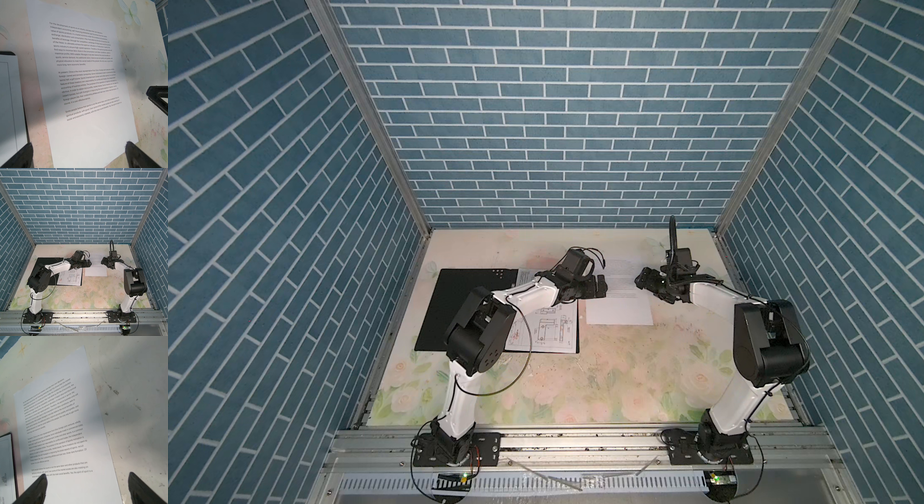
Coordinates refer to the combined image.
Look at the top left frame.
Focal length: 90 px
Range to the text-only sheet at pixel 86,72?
0.192 m
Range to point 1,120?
0.108 m
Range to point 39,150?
0.124 m
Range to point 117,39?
0.267 m
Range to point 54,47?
0.165 m
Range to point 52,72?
0.155 m
